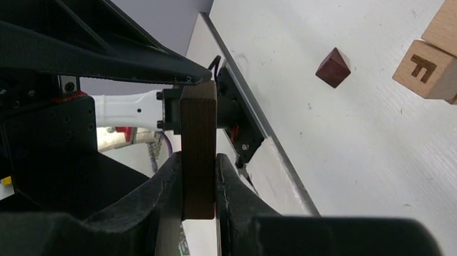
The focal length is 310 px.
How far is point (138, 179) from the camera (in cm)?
17.2
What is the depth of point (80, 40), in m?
0.126
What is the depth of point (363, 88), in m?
0.332
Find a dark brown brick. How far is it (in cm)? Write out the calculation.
Position in the image: (199, 139)
Edges: (181, 149), (215, 149)
Span in the image = 215 - 181 = 34 px
True span ≈ 1.4 cm
Depth = focal length * true span / span in the image = 310 * 1.4 / 34 = 12.8 cm
